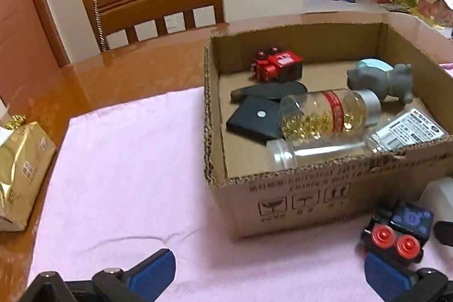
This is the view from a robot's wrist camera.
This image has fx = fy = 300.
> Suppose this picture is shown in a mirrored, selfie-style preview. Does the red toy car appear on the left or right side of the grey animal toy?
Right.
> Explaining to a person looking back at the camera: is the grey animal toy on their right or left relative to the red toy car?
Left.
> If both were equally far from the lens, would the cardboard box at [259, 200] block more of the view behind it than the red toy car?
Yes.
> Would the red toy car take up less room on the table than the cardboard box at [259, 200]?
Yes.
